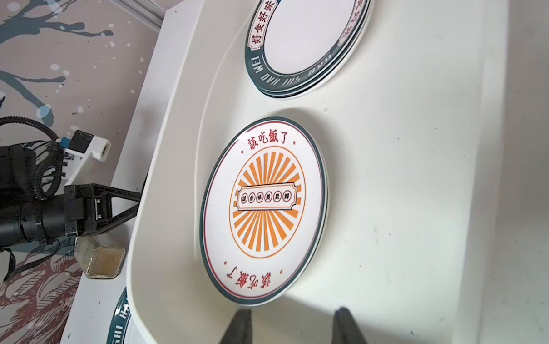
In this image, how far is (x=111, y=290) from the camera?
21.09 inches

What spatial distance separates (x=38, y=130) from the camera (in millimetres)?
628

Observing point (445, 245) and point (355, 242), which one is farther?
point (355, 242)

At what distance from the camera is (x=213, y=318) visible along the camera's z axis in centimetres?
31.9

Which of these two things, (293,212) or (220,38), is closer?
(293,212)

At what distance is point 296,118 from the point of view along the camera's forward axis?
13.77 inches

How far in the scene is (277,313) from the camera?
11.93 inches

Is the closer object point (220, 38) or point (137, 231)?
point (137, 231)

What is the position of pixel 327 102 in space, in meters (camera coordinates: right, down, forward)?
(0.058, -0.071, 0.324)

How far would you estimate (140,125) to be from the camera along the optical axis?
63.8 cm

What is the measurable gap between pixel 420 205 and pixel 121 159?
605 mm

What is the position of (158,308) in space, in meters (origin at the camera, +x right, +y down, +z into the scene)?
(-0.111, 0.121, 0.312)

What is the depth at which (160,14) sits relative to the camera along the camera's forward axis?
0.749 meters

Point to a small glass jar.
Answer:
[100,260]

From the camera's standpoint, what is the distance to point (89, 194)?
17.74 inches

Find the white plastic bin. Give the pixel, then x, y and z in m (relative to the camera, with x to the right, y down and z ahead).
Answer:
(422,162), at (0.120, -0.008, 0.241)

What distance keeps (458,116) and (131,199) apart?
0.453m

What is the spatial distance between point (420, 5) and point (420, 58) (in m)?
0.054

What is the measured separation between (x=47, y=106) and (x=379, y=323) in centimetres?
70.6
